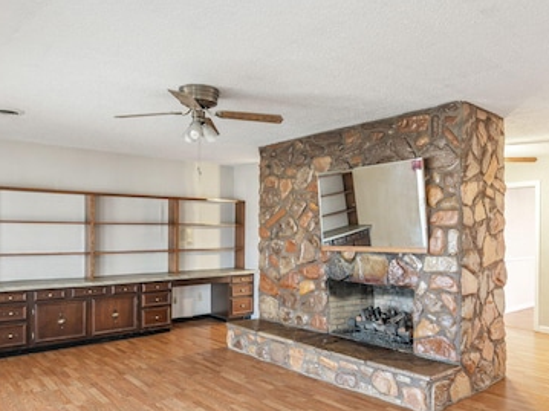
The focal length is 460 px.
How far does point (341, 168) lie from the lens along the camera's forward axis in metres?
4.84

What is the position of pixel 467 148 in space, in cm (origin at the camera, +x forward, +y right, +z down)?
(386, 164, -47)

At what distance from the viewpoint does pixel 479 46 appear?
8.89 ft

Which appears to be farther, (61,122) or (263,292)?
(263,292)

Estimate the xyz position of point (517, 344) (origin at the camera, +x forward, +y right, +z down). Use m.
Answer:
(5.65, 3.13, 1.79)

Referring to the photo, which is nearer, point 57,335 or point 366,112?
point 366,112

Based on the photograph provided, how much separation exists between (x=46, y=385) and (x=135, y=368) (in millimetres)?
834

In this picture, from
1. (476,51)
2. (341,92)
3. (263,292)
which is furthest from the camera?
(263,292)

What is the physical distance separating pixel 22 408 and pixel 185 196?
13.6ft

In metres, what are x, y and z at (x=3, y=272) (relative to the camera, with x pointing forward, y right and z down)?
(5.79, -3.36, 0.86)

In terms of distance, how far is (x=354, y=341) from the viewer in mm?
4556

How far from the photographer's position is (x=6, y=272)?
5.81m

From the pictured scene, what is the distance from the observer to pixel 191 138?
11.8ft

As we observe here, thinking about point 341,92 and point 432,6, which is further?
point 341,92

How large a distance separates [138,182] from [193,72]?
13.3ft

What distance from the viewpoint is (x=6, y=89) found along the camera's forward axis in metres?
3.73

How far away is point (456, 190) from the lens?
3.85 metres

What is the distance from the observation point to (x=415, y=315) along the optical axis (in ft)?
13.3

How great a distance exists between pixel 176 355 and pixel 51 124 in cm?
286

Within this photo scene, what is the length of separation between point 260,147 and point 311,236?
1.45m

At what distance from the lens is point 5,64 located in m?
3.19

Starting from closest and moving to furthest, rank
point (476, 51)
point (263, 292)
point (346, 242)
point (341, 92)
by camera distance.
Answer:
point (476, 51) < point (341, 92) < point (346, 242) < point (263, 292)

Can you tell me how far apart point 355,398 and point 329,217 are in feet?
6.03
